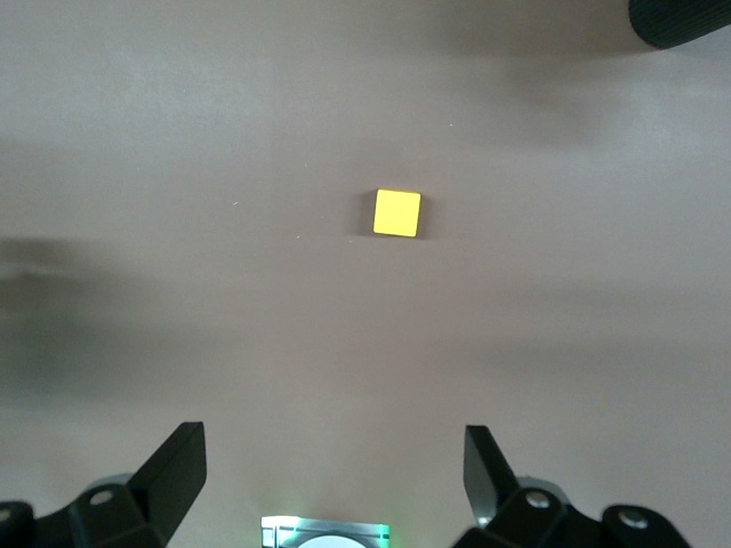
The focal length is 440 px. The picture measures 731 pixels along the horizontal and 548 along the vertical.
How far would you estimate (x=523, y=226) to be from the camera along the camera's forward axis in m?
0.555

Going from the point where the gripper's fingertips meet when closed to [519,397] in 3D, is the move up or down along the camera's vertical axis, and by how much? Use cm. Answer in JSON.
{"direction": "down", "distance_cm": 11.0}

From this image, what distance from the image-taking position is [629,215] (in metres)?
0.546

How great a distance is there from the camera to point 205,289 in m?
0.593

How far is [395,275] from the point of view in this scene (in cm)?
57.7

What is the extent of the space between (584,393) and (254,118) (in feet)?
1.858

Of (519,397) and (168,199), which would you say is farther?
(519,397)

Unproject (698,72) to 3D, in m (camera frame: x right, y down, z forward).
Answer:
(0.381, -0.235, 0.505)

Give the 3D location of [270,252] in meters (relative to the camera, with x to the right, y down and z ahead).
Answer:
(-0.128, -0.030, 0.577)

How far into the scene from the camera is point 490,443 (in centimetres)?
13.0

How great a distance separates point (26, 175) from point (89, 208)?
8.8 centimetres

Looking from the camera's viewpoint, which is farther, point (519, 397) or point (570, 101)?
point (519, 397)

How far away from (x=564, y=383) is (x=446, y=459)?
0.657ft

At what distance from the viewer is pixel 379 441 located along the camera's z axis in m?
0.636

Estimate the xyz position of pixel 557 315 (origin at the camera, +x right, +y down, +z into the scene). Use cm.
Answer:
(25.0, 5.3, 58.1)

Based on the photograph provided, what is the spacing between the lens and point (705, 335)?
22.75 inches

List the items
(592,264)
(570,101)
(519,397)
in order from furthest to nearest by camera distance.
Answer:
(519,397), (592,264), (570,101)

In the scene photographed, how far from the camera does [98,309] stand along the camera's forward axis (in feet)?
1.988

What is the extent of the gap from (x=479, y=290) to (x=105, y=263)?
49.9 centimetres

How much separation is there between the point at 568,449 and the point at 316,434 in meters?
0.360

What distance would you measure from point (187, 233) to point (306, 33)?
287 mm

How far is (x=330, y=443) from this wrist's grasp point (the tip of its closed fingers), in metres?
0.512

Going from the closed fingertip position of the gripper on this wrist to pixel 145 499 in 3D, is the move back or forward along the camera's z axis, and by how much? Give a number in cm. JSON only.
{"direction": "back", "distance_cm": 5.1}

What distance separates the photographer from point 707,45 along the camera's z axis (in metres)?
0.498

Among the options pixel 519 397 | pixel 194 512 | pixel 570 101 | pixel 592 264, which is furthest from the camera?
pixel 194 512

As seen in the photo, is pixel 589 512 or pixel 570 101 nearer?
pixel 570 101

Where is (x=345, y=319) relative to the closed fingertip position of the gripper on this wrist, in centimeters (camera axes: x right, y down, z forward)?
(-2.0, -0.2, 43.0)
